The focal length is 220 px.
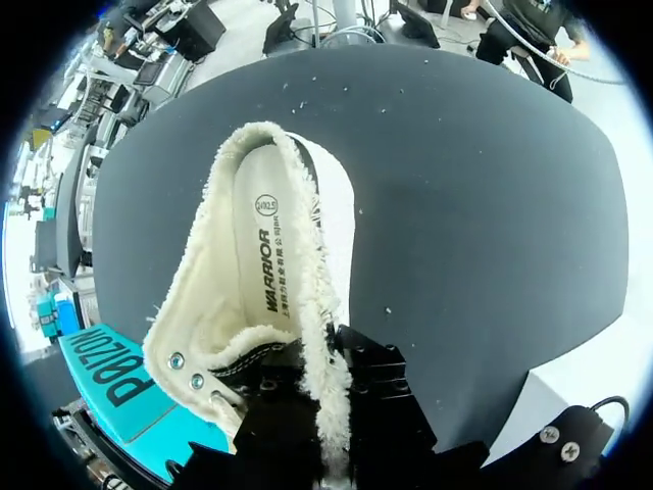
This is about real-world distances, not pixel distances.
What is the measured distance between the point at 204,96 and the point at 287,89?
0.127 metres

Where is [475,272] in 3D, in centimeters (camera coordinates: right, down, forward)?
(12.2, 1.8, 15.4)

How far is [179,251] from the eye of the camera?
0.197 m

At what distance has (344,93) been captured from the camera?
0.163 metres

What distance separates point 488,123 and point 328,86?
0.164 meters

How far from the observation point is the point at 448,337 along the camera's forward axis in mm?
160

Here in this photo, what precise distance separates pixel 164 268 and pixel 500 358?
15.36 inches

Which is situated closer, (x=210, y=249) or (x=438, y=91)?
(x=210, y=249)

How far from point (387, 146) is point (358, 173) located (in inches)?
1.36

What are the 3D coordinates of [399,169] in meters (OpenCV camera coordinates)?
(0.054, -0.065, 0.160)

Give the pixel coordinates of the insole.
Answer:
(267,265)

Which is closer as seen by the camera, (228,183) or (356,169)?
(228,183)

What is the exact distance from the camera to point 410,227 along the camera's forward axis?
161 mm

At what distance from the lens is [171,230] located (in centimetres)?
19.8

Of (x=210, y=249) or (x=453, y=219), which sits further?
(x=453, y=219)

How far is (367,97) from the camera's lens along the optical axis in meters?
0.161

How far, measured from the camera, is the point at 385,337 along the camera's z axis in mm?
169

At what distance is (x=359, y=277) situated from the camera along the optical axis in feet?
0.556
